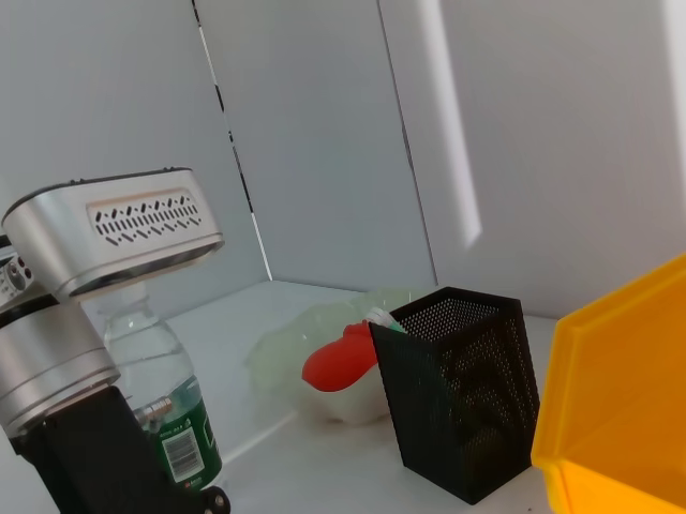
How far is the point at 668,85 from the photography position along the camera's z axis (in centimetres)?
48.9

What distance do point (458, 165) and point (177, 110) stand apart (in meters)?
0.50

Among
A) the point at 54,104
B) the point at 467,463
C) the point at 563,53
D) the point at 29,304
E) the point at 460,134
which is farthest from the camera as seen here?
the point at 54,104

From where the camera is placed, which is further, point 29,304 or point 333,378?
point 333,378

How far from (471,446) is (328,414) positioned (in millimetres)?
156

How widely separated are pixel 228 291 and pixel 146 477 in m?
0.79

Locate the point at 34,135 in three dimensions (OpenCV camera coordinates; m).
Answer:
(-0.423, -0.165, 0.880)

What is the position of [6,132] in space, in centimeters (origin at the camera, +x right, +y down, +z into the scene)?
(-45.0, -16.6, 86.0)

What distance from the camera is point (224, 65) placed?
982mm

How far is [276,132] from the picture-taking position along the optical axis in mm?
934

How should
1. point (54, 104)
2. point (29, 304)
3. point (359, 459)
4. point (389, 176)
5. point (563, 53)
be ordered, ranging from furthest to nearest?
point (54, 104) → point (389, 176) → point (563, 53) → point (359, 459) → point (29, 304)

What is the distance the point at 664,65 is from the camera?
0.49 m

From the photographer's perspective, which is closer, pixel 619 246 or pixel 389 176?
pixel 619 246

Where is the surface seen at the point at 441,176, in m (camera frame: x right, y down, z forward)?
(0.099, -0.089, 0.704)

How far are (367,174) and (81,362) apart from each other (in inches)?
22.05

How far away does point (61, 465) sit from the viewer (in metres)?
0.26

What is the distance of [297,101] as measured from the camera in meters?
0.87

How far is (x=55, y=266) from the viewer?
22.9cm

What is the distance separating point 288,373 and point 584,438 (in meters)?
0.31

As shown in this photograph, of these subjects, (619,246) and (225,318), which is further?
(225,318)

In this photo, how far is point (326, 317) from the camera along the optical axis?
25.89 inches

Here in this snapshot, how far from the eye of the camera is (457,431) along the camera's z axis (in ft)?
1.28

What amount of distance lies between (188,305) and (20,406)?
30.34 inches
